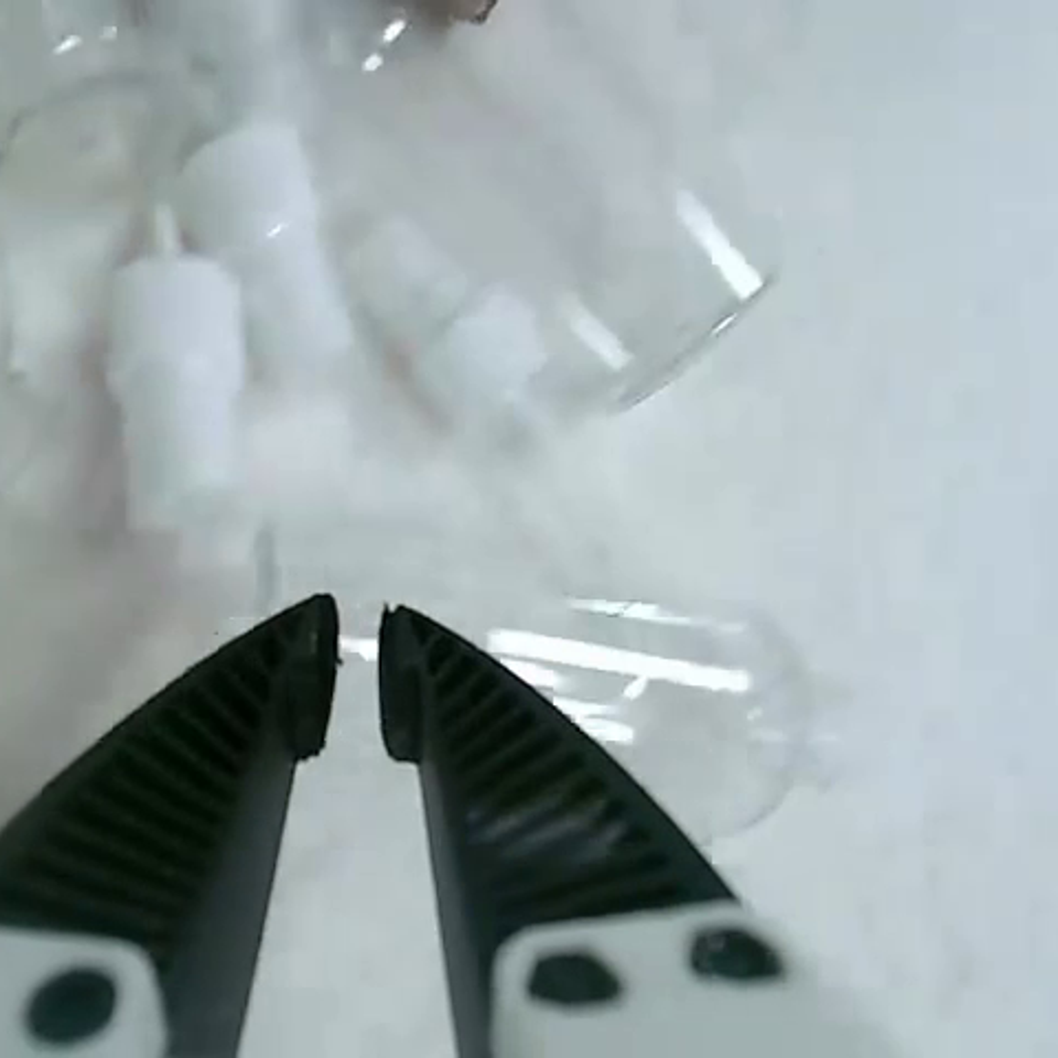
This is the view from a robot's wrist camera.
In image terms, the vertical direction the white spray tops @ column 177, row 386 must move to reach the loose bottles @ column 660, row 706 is down.
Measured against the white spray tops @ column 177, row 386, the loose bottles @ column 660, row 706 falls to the right in the image.
